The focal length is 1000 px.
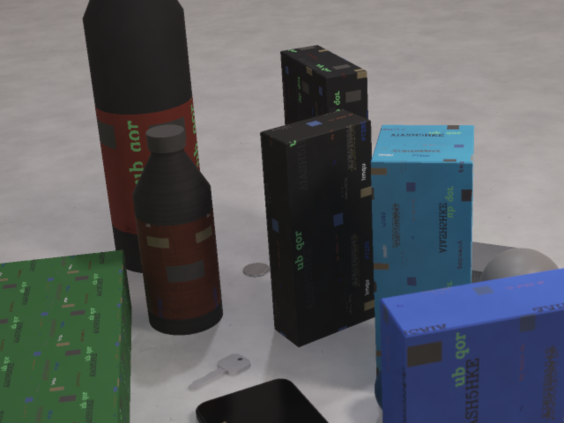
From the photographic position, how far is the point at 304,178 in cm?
74.2

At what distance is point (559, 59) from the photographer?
148.4cm

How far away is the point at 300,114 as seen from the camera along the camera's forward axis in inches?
34.16

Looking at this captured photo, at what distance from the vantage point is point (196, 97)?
142.1 centimetres

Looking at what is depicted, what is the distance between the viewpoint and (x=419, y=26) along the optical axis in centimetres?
171.6

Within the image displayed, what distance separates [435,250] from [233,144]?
59.5cm

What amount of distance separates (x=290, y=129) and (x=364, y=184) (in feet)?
0.246

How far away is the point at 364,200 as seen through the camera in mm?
781

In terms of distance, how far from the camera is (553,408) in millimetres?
485

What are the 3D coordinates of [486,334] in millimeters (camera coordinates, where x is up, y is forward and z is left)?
(-56, 459, -94)

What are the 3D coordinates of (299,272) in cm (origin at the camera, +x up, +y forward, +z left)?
(-4.7, 76.8, -1.3)

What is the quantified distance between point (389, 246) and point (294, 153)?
105mm

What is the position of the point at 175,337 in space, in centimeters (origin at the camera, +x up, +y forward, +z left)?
(-10.4, 81.8, 8.7)

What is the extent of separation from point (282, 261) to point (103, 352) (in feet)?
0.524

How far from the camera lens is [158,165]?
77.9 cm

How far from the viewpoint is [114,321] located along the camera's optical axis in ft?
2.406
